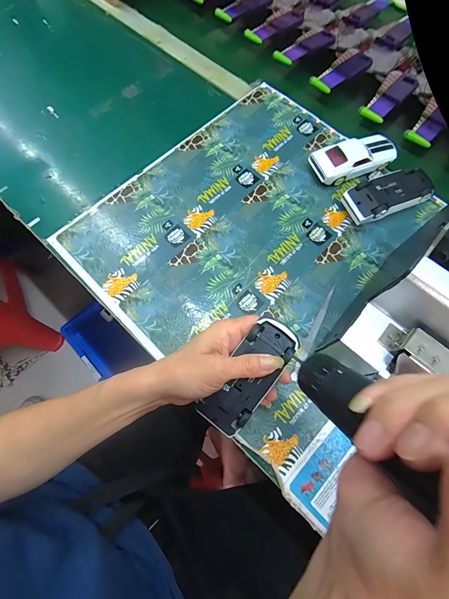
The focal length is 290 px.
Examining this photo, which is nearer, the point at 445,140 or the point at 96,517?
the point at 96,517

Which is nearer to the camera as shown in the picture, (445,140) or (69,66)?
(445,140)

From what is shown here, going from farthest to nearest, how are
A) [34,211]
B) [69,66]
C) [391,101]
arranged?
1. [69,66]
2. [391,101]
3. [34,211]

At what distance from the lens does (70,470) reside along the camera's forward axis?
0.416 meters

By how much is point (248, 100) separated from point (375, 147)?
22.8 centimetres

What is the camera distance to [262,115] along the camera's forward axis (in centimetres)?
48.7

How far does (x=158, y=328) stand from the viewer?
366 millimetres

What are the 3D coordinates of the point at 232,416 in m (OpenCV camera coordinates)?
(0.008, 0.120, 0.296)

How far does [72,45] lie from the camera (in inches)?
22.31

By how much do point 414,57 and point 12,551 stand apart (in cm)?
87.5

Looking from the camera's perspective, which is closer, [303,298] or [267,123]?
[303,298]

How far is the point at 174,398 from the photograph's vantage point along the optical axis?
0.933 ft

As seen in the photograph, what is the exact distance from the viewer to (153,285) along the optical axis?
38.7cm

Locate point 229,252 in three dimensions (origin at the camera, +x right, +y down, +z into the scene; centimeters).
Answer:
(0.7, -6.5, 40.3)

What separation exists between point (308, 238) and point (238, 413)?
25.8cm

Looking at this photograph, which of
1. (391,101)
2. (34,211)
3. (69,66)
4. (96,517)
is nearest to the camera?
(96,517)

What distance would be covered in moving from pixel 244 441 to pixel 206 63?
0.641 metres

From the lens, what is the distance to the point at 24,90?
1.697 feet

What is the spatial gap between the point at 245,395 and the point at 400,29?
0.712 metres

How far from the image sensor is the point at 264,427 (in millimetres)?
330

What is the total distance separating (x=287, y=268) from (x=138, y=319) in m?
0.211

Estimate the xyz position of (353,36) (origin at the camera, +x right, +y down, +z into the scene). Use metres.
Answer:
(0.238, -0.484, 0.530)

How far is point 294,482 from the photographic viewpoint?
12.26 inches
